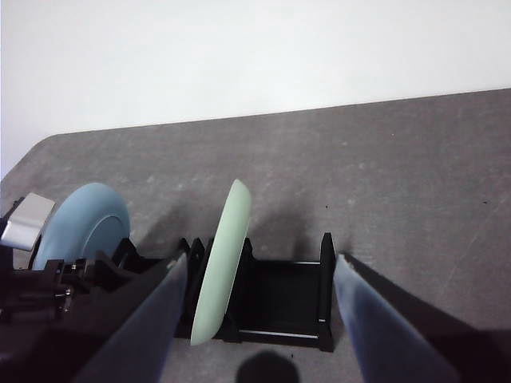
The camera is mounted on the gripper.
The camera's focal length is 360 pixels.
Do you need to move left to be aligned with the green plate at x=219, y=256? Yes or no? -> yes
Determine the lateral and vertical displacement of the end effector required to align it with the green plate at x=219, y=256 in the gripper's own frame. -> It's 1.6 inches left and 4.4 inches down.
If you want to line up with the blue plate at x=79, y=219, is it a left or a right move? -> Going by the photo, left.
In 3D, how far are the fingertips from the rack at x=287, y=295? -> About 1.1 inches straight-line.
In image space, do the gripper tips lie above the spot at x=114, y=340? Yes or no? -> Yes.
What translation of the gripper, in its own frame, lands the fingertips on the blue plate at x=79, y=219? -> It's 8.4 inches left, 4.5 inches down and 11.0 inches forward.
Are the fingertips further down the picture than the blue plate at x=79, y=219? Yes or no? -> Yes.
